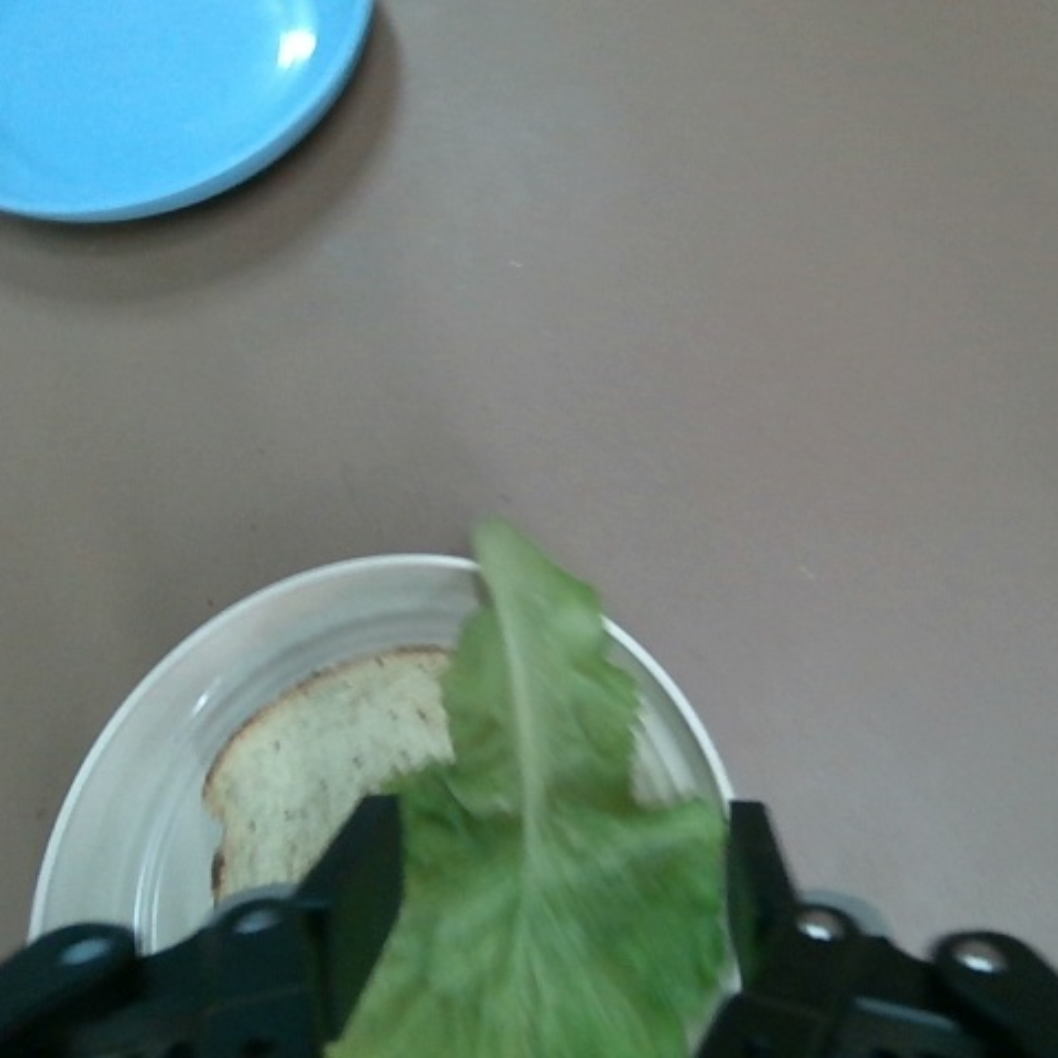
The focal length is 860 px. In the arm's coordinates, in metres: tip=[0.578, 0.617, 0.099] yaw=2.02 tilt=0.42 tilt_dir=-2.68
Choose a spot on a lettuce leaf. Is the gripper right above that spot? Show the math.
Lettuce leaf: at (558, 935)
Going straight down, the gripper lands at: (585, 830)
Offset right in the image ≈ -0.008 m
Offset up in the image ≈ -0.027 m
Image right, in the arm's axes = (cos(yaw), sin(yaw)) = (cos(2.02), sin(2.02)) = (-0.434, 0.901)
Image up, in the arm's axes = (-sin(yaw), cos(yaw)) = (-0.901, -0.434)
Move = offset right · image right + offset up · image up = -0.008 · (-0.434, 0.901) + (-0.027) · (-0.901, -0.434) = (0.028, 0.005) m
New position = tip + move = (0.578, 0.617) + (0.028, 0.005) = (0.606, 0.622) m
Length of the move = √(0.028² + 0.005²) = 0.028 m
Lined up (within 0.02 m)? 0.028 ≥ 0.02, so no
